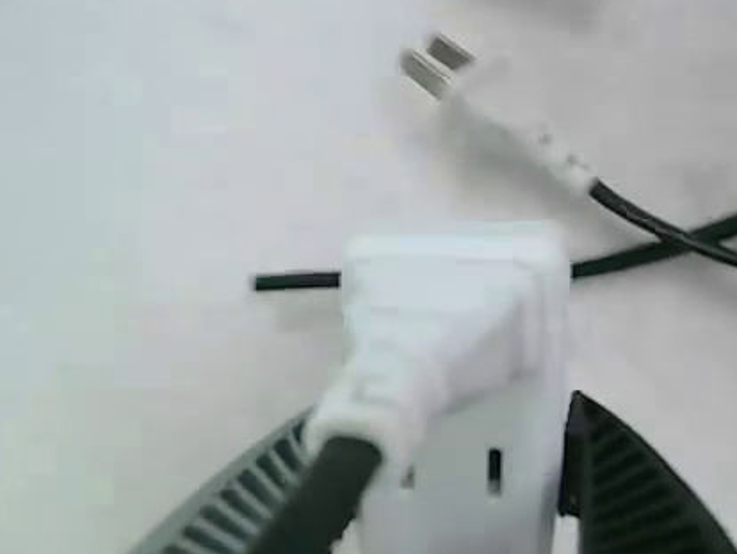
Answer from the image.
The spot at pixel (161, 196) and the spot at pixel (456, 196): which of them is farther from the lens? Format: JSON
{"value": "spot at pixel (161, 196)"}
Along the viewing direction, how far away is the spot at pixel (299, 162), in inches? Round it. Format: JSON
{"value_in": 9}
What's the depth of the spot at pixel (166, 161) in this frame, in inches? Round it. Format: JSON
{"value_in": 10}
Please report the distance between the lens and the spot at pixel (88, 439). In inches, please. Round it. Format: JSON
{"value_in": 10}
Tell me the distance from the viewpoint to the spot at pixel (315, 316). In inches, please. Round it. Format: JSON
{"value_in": 9}
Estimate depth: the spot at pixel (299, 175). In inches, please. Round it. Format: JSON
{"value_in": 9}
